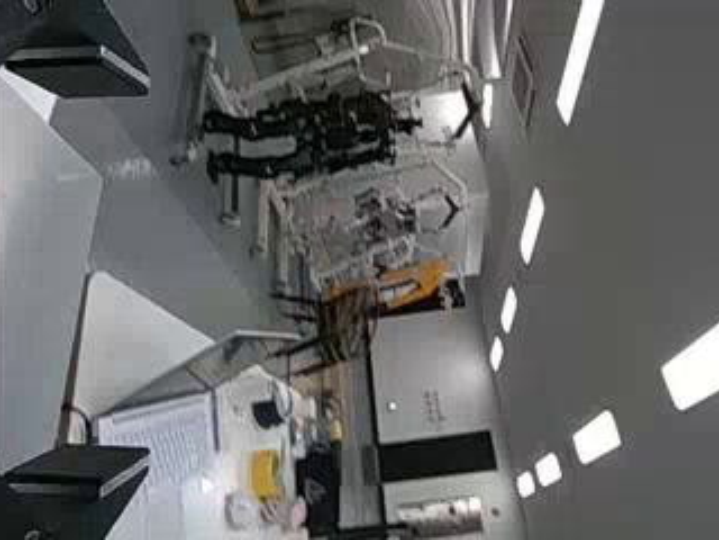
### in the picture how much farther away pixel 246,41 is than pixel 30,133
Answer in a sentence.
Measured from the camera, pixel 246,41 sits behind pixel 30,133 by 3.90 m.

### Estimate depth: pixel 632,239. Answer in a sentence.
Pixel 632,239 lies at roughly 3.19 m from the camera.

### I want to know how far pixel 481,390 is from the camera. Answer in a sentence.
The depth of pixel 481,390 is 7.40 m.

